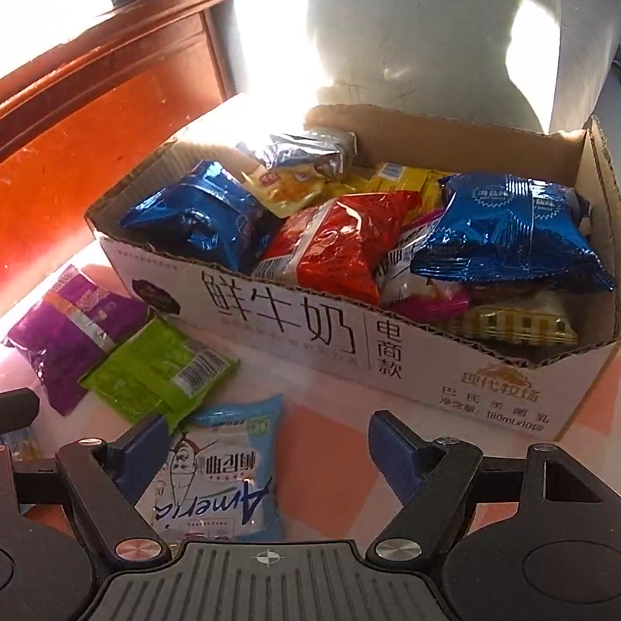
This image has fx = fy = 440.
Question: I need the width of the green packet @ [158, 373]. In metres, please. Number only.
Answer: 0.063

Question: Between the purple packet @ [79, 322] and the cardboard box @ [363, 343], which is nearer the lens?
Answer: cardboard box

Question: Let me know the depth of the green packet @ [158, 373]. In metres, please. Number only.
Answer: 0.252

